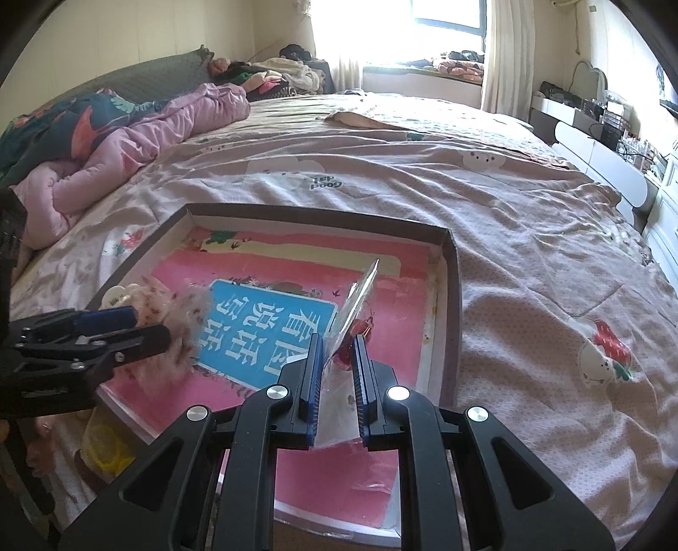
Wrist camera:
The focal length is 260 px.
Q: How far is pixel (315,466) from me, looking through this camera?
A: It's roughly 11.7cm from the lens.
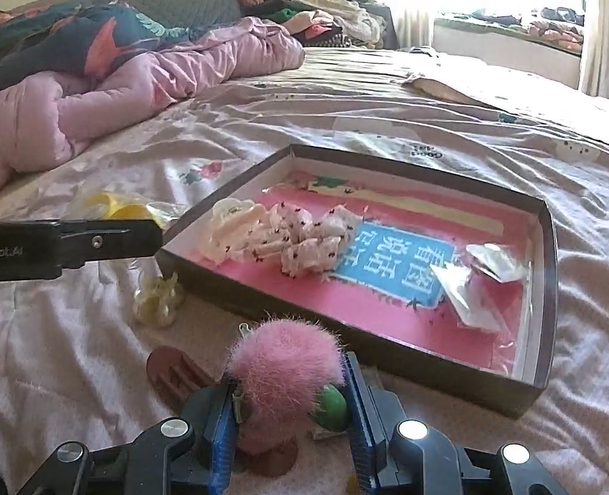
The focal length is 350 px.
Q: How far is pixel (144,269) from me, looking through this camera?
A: It's roughly 29.1cm from the lens.
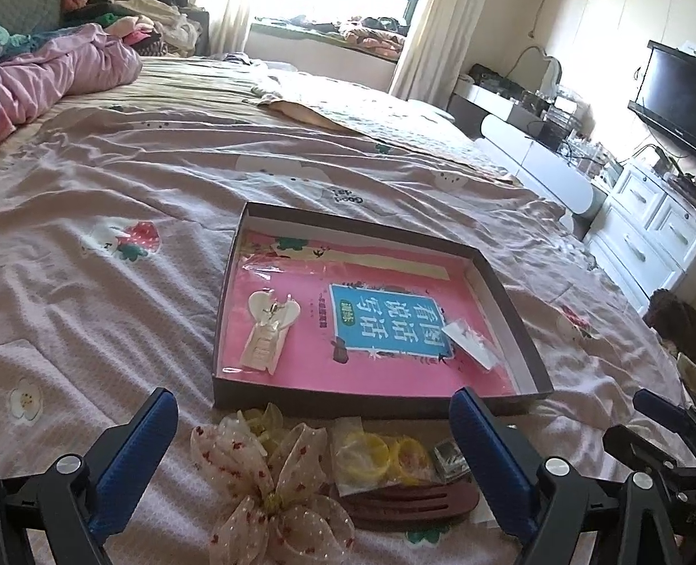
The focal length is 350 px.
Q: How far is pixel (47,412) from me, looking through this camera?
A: It's roughly 15.3cm from the lens.
